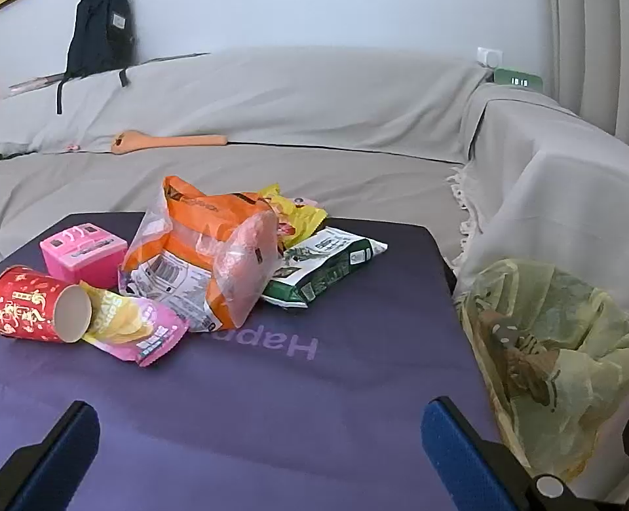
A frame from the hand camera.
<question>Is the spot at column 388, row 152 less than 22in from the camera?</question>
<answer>No.</answer>
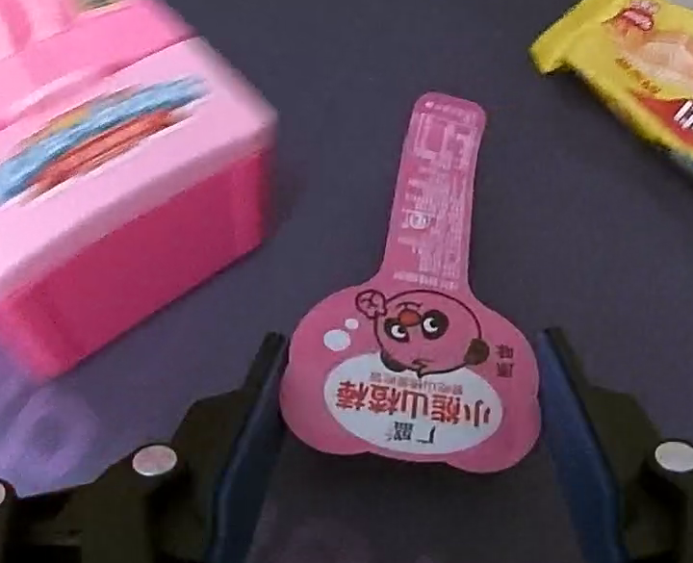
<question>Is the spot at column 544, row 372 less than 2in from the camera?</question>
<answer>No.</answer>
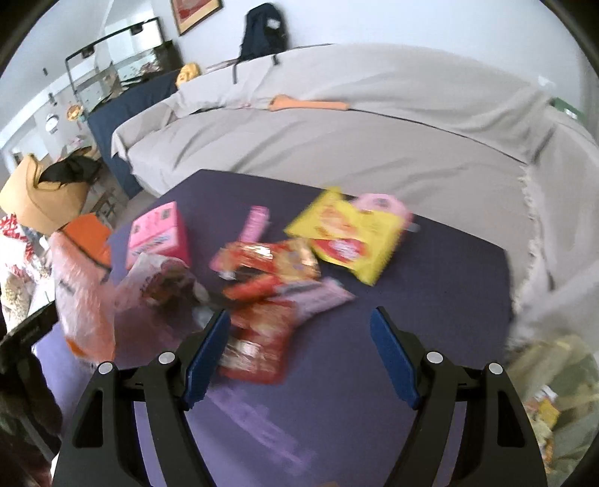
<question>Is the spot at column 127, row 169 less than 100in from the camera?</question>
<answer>Yes.</answer>
